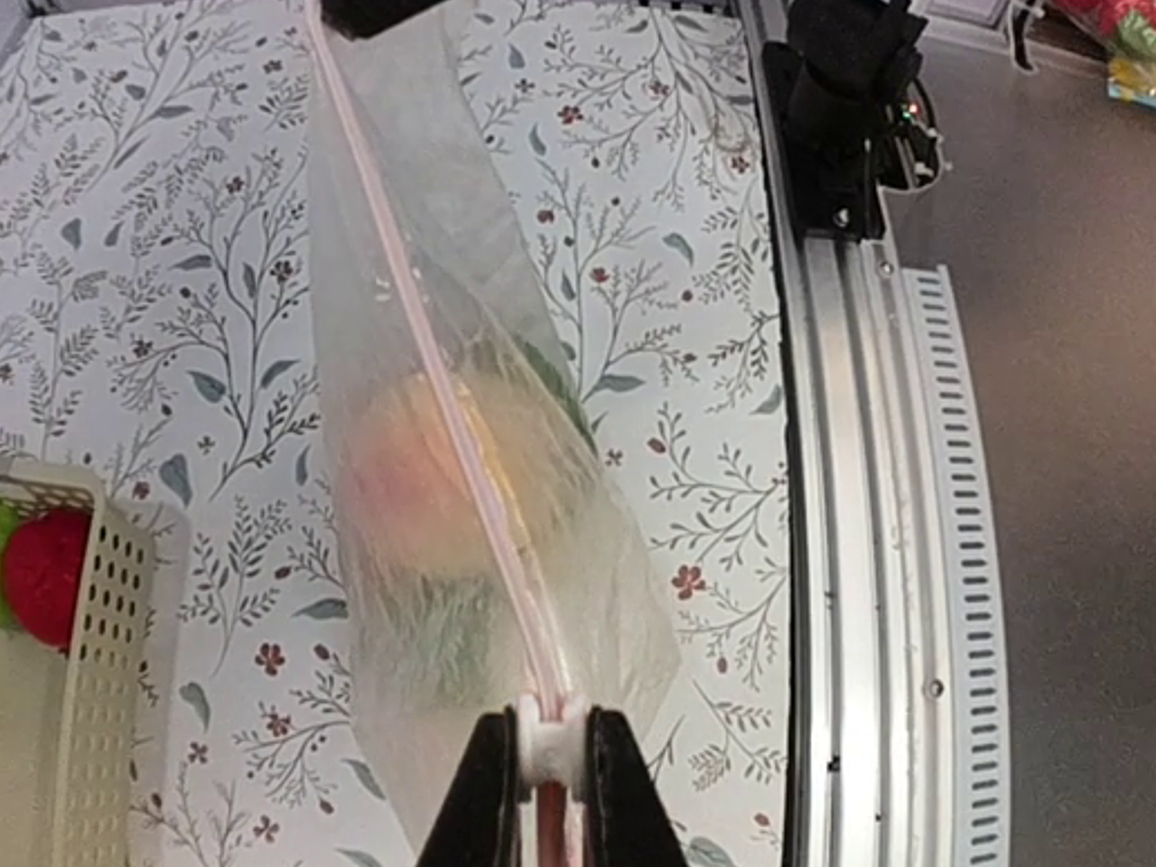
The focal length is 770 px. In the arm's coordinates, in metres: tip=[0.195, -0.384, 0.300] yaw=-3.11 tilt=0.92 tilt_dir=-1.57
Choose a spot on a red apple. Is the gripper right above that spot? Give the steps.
Red apple: pixel (45, 549)
Going straight down, the gripper lands at: (551, 741)
Error right in the image: about -0.241 m
Error up in the image: about 0.062 m
Image right, in the arm's axes = (cos(yaw), sin(yaw)) = (cos(-3.11), sin(-3.11)) = (-1.000, -0.032)
Image up, in the arm's axes = (-sin(yaw), cos(yaw)) = (0.032, -1.000)
Move = error right * image right + error up * image up = -0.241 * (-1.000, -0.032) + 0.062 * (0.032, -1.000) = (0.243, -0.054) m
Goal = tip + move = (0.195, -0.384) + (0.243, -0.054) = (0.438, -0.438) m
Distance to move = sqrt(0.243^2 + (-0.054)^2) = 0.249 m
Lined up (within 0.02 m)? 0.249 >= 0.02, so no
